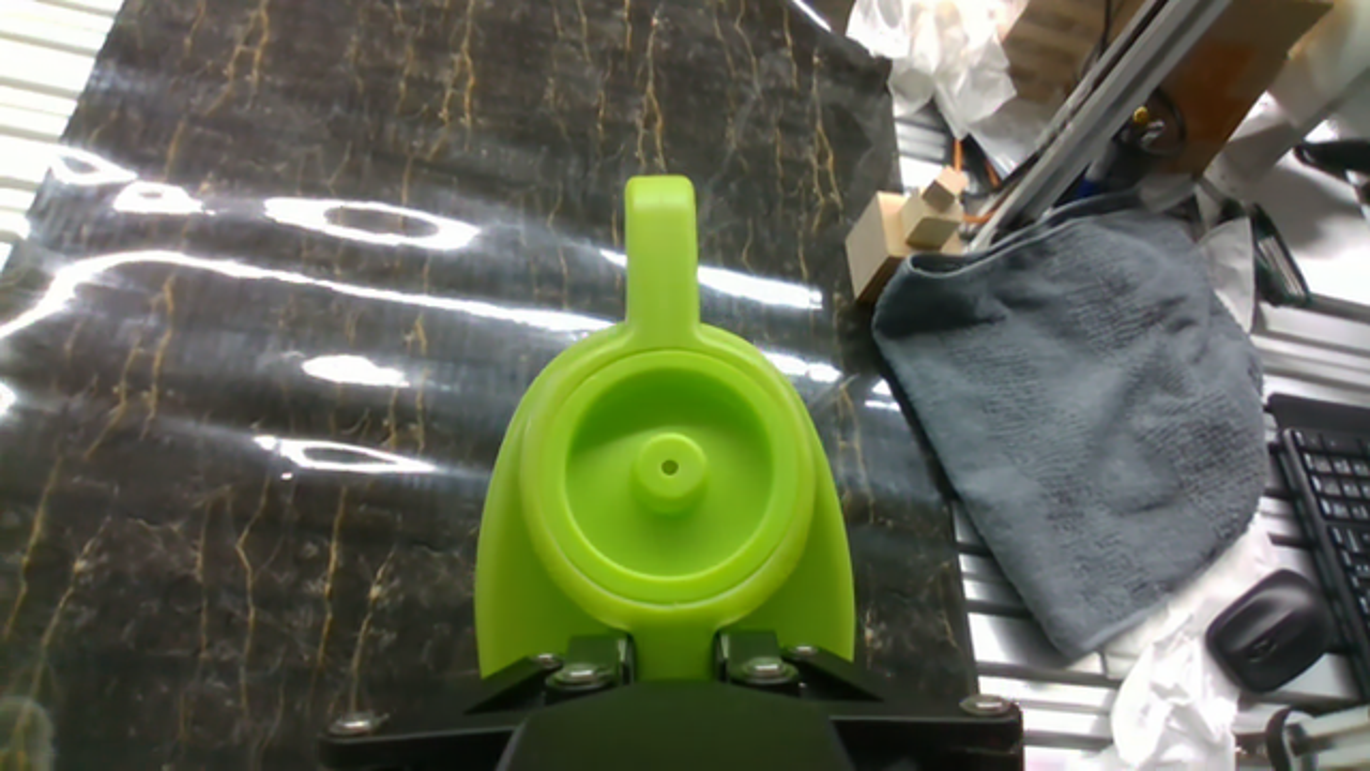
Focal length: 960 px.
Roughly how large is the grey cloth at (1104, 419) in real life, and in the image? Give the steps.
Real size ≈ 27.1 cm
Endpoints: (1002, 242), (1194, 574)
Apparent size = √((1194 - 1002)² + (574 - 242)²) = 384 px
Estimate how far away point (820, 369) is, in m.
0.696
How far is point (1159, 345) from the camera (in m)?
0.755
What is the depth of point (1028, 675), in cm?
62.0
